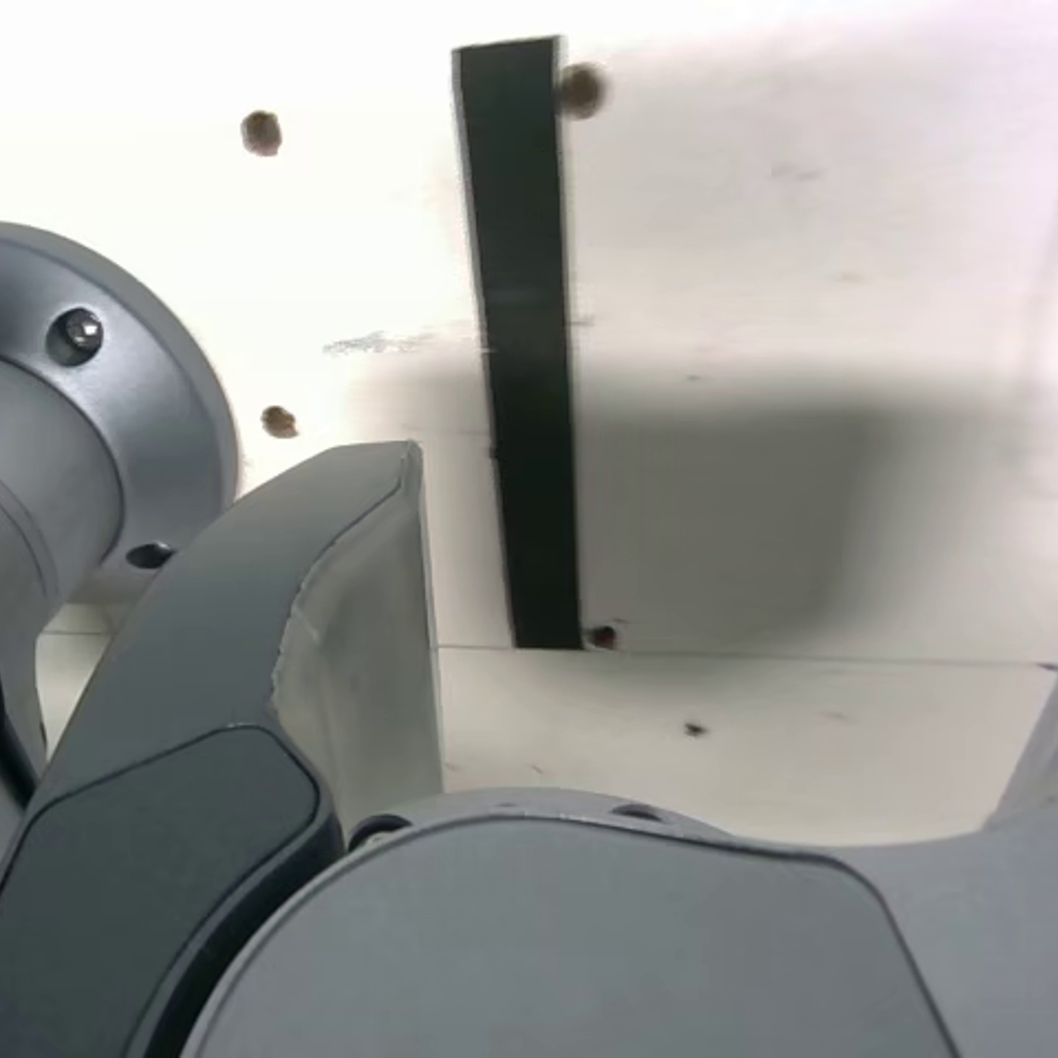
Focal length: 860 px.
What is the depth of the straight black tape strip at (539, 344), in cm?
18.6
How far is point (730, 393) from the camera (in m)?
0.189
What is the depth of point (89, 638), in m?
0.273
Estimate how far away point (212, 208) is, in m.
0.186
